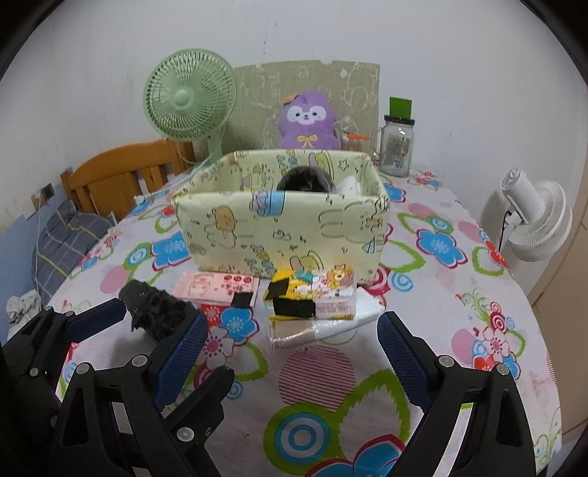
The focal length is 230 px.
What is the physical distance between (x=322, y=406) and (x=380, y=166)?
1.624 ft

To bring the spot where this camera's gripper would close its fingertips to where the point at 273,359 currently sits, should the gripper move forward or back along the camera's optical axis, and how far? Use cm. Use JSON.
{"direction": "forward", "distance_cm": 3.7}

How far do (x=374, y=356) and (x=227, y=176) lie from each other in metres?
0.27

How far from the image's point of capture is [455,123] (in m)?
0.44

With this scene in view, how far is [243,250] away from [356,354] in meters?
0.14

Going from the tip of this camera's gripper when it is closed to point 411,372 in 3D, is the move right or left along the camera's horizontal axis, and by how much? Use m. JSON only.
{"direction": "right", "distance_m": 0.046}

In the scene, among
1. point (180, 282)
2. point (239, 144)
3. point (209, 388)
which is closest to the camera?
point (209, 388)

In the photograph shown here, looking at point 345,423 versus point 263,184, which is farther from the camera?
point 263,184

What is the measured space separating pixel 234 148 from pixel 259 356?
2.030 ft

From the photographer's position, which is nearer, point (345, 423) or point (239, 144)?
point (345, 423)

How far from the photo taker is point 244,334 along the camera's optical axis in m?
0.19

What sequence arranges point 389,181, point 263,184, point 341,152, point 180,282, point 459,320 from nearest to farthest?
point 459,320 → point 180,282 → point 341,152 → point 263,184 → point 389,181

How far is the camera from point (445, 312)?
0.18 meters

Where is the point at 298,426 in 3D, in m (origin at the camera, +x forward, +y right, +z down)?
(0.122, 0.004, 0.121)

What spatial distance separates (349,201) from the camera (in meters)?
0.16

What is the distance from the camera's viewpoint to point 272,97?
0.51 metres

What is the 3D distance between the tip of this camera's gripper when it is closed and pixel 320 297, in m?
0.04

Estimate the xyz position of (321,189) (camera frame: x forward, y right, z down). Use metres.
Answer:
(0.234, 0.031, -0.066)

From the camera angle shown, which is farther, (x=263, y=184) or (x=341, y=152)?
(x=263, y=184)

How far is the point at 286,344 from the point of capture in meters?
0.17

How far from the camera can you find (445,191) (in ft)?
1.34

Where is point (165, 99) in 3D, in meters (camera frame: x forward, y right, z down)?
(0.334, -0.262, -0.314)

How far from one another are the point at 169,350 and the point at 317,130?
50.1 centimetres

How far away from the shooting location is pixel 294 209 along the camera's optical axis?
0.17 meters

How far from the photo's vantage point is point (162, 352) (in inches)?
2.91

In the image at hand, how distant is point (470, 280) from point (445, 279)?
40 millimetres

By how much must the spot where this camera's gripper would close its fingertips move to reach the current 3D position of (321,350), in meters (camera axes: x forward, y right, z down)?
(0.041, 0.022, 0.044)
